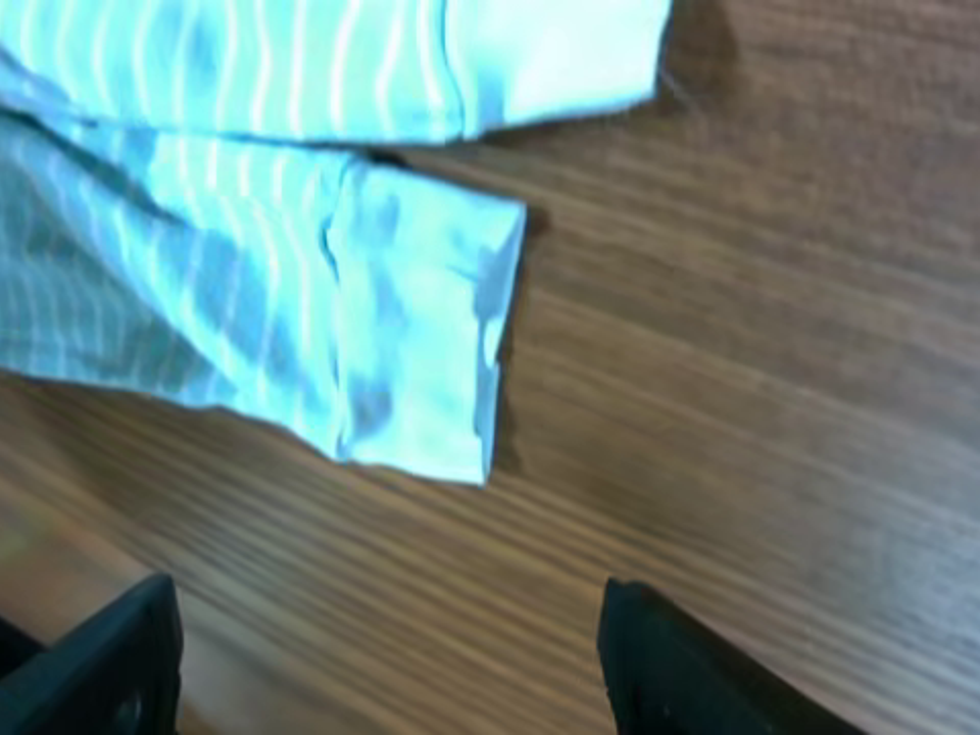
What's the approach-axis offset to the ribbed cuff located at 550,60 from the fingertips in centimetres?
~4.4 cm
What's the approach-axis offset to the cloth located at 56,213 from the fingertips in centimetres?
~9.6 cm
Is the robot's tool lined up with the ribbed cuff located at 550,60, allowing 5 cm of error?
no
In the end effector's frame, what is the left/right and up/down move toward the cloth in centimetres?
left 9.0 cm and up 3.7 cm
